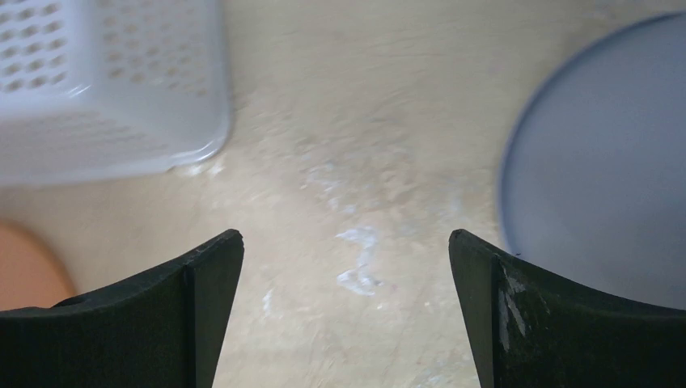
The spot at pixel (518, 72) lies at roughly 10in from the camera.
The nearer to the camera, of the spot at pixel (472, 99) and the spot at pixel (462, 252), is the spot at pixel (462, 252).
The Euclidean distance from the spot at pixel (189, 301) to the spot at pixel (518, 72) measures 11in.
The depth at the spot at pixel (375, 116) is 11in.
